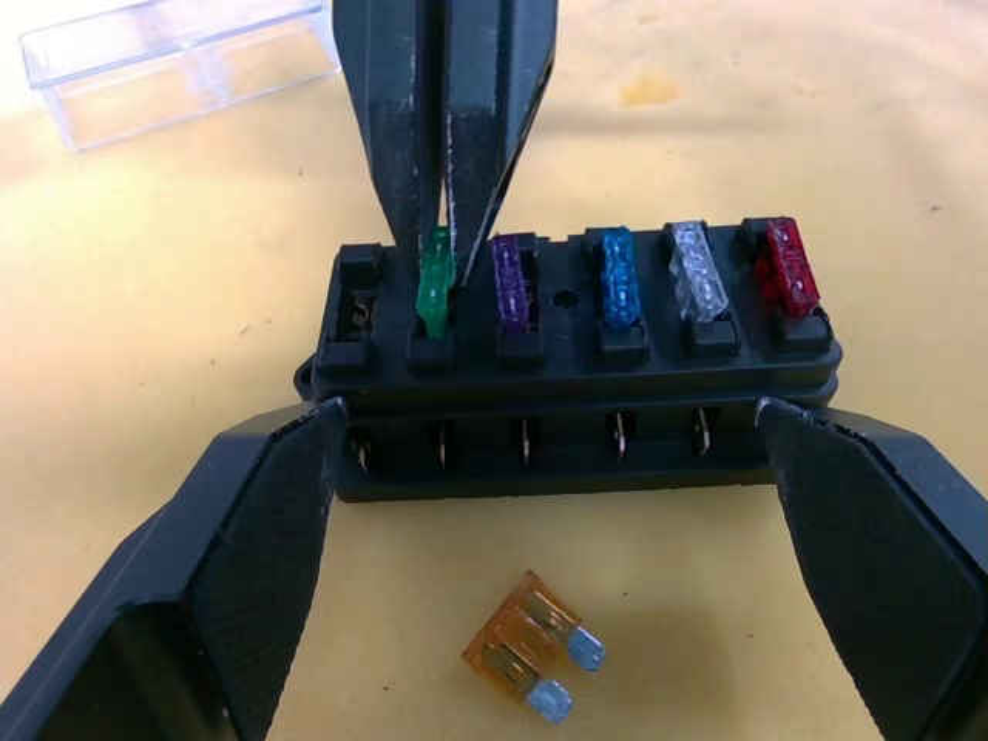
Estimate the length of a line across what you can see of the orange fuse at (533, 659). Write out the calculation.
Real size ≈ 1.7 cm
Edge pixels: (506, 694), (572, 612)
Size in pixels = √((572 − 506)² + (694 − 612)²) = 105 px
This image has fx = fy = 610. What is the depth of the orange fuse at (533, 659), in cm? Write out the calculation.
Depth = focal length × real size / size in pixels = 610 × 1.7 / 105 = 9.9 cm
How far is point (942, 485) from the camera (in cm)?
6.6
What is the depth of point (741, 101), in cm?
19.2
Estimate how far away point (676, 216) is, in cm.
16.2
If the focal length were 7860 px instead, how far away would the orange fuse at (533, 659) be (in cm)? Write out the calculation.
Depth = focal length × real size / size in pixels = 7860 × 1.7 / 105 = 127.3 cm
